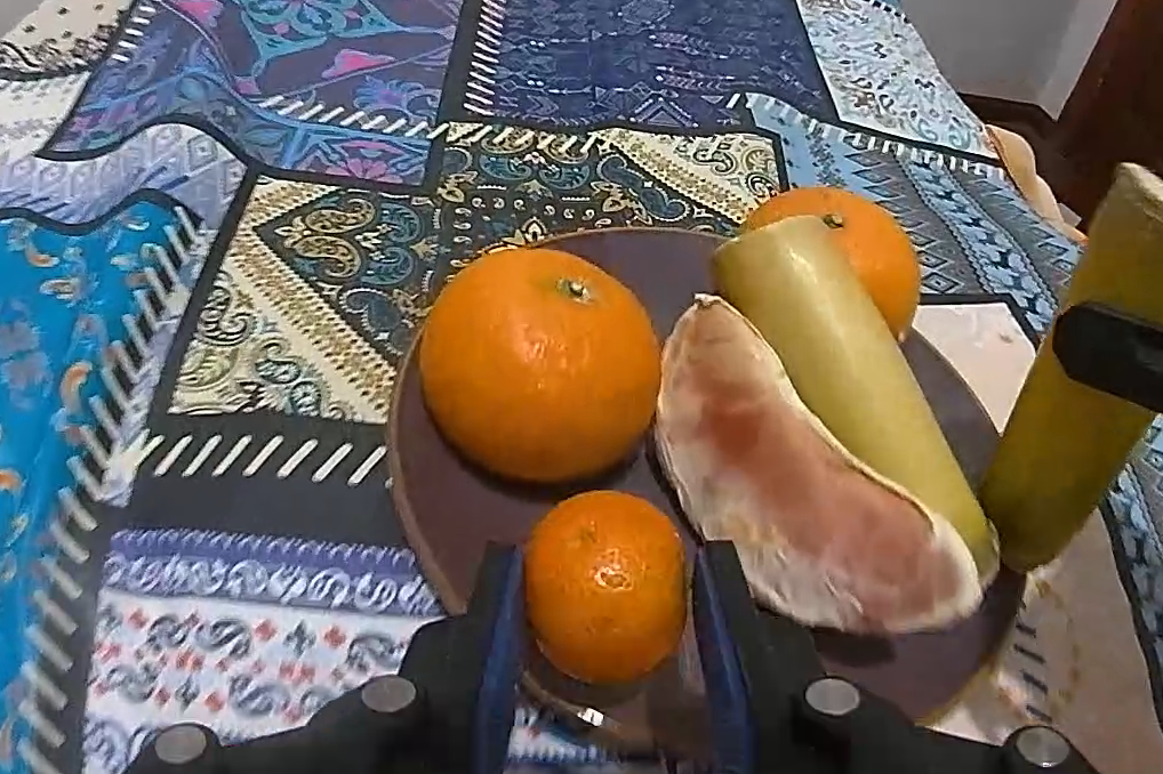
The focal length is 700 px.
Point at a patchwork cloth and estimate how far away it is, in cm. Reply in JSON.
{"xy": [42, 390], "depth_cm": 16.7}
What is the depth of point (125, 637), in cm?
13.8
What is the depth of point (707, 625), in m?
0.102
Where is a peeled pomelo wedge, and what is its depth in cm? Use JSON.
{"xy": [795, 482], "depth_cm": 16.3}
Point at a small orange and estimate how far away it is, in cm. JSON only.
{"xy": [607, 585], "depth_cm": 10.9}
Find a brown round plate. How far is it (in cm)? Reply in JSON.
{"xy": [475, 516], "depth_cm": 17.0}
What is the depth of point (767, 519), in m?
0.164
